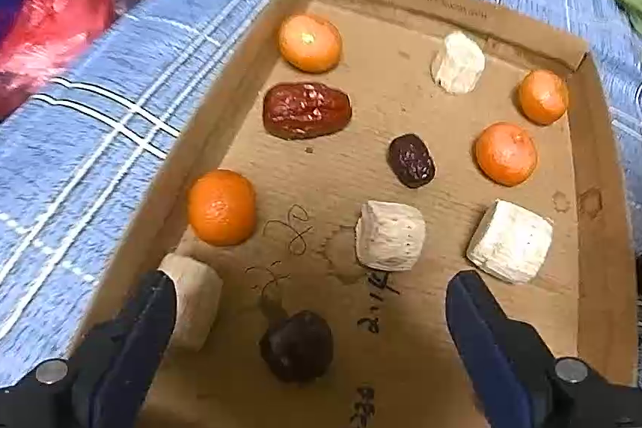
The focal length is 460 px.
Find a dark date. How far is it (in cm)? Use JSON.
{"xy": [411, 161], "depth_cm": 21.6}
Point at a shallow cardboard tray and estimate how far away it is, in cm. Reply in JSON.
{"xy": [607, 190], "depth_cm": 21.0}
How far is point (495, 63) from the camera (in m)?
0.298
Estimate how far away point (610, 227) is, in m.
0.196
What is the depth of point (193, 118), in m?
0.191
